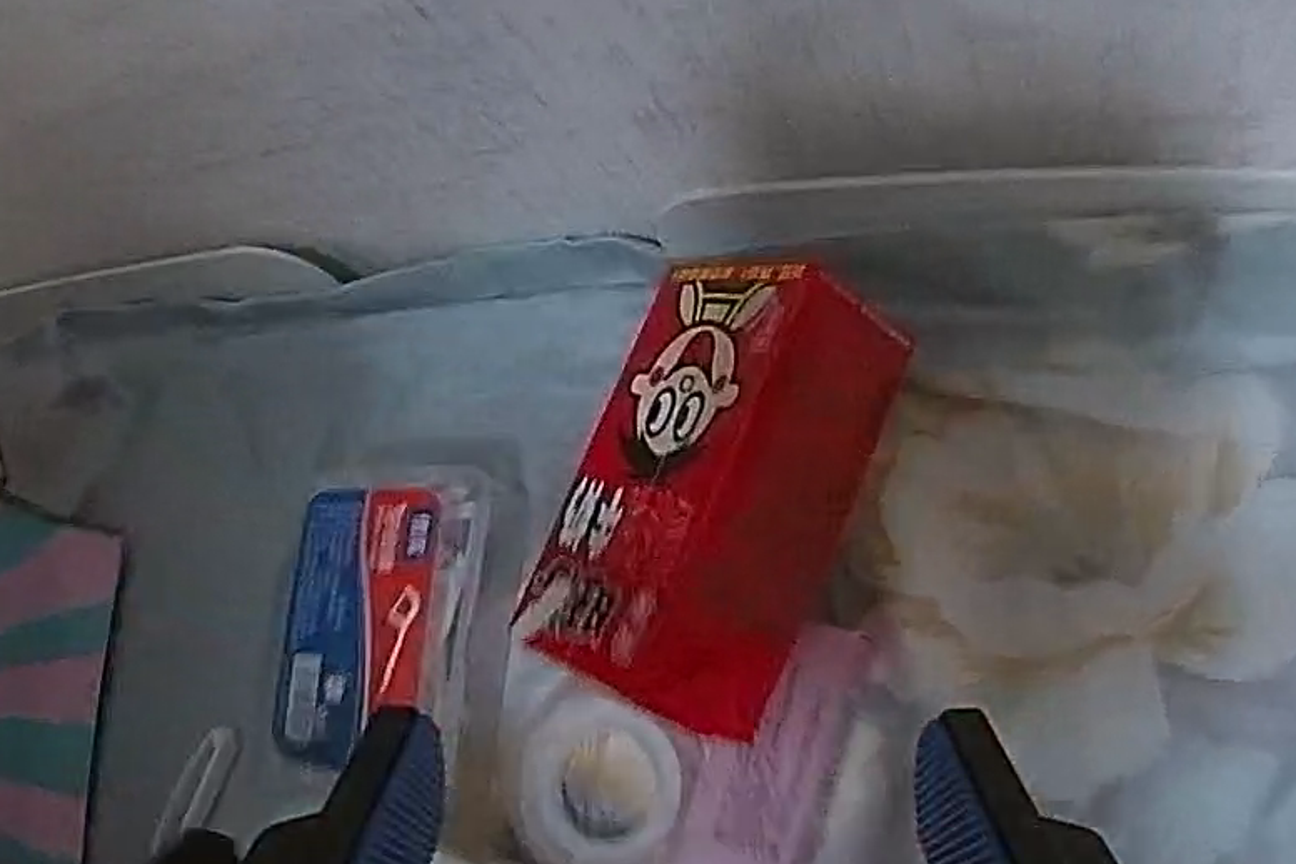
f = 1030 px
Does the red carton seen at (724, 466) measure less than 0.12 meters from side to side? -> Yep.
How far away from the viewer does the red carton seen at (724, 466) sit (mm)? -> 172 millimeters.
